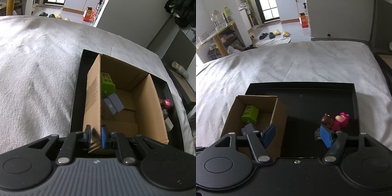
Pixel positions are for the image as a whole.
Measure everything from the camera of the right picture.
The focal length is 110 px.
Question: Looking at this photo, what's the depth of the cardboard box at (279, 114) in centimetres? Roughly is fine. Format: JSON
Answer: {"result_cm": 29}

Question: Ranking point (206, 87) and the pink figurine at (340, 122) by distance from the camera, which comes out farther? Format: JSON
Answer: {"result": "point (206, 87)"}

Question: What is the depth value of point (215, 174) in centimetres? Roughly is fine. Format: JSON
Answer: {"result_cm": 4}

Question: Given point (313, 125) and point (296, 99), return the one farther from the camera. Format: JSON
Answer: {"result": "point (296, 99)"}

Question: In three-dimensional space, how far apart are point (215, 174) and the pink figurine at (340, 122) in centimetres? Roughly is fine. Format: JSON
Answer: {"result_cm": 31}

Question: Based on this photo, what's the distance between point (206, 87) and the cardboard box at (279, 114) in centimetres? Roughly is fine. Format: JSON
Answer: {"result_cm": 67}

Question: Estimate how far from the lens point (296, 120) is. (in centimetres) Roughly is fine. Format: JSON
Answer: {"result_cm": 35}

